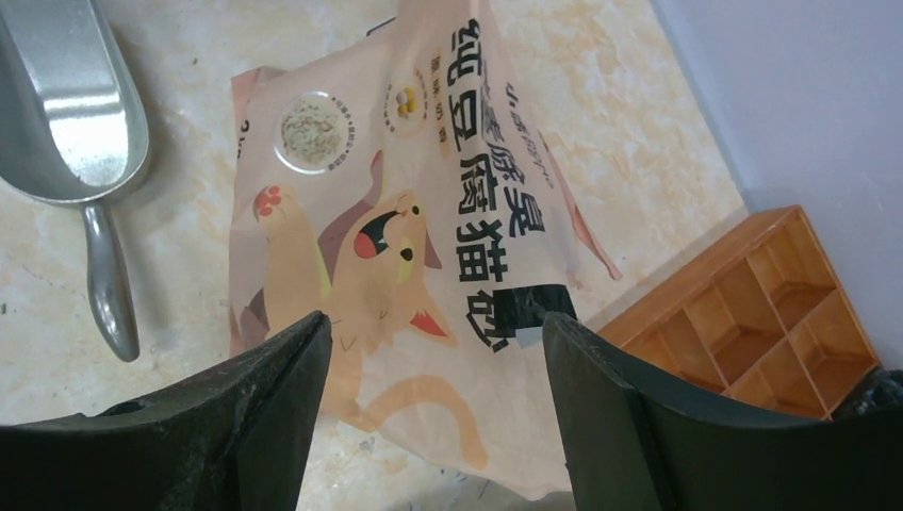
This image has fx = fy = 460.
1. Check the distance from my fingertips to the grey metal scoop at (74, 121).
approx 12.0 in
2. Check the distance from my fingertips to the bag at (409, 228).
approx 4.5 in
